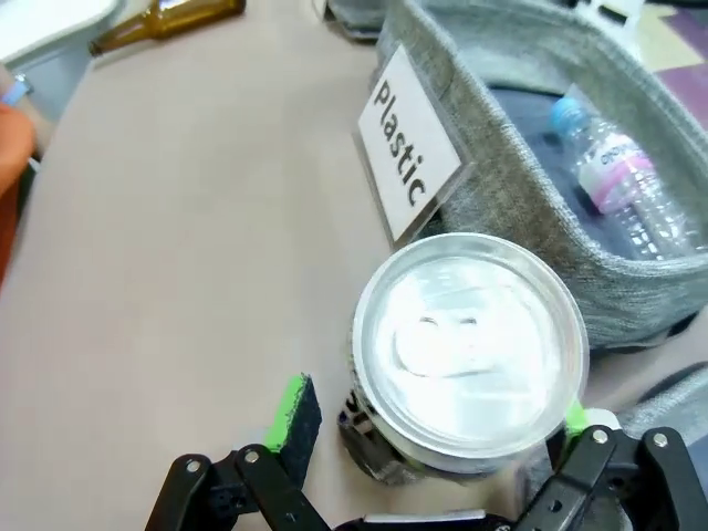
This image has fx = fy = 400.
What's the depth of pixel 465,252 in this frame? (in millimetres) around 96 mm
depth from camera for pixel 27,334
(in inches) around 8.1 in
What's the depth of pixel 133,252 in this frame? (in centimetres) around 24.0 cm
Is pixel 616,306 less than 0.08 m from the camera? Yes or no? no
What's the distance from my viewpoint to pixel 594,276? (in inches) around 4.8 in
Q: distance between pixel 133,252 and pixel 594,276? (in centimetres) around 25.9 cm
